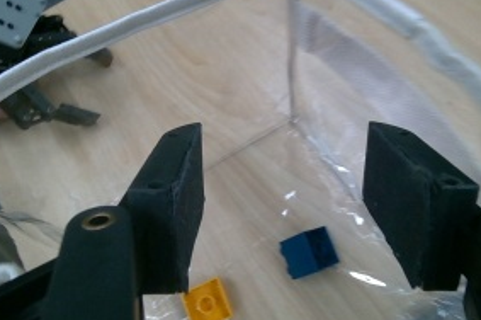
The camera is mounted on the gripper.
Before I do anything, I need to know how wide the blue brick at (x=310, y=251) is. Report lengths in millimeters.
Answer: To fit around the blue brick at (x=310, y=251), the fingers should spread 40 mm.
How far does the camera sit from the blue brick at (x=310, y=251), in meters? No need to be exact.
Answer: The blue brick at (x=310, y=251) is at a depth of 0.29 m.
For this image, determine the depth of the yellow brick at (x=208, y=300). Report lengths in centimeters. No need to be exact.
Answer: Seen from the camera, the yellow brick at (x=208, y=300) lies at a depth of 29 cm.
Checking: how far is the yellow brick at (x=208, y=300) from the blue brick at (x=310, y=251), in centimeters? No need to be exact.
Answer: Straight-line distance, the yellow brick at (x=208, y=300) to the blue brick at (x=310, y=251): 9 cm.
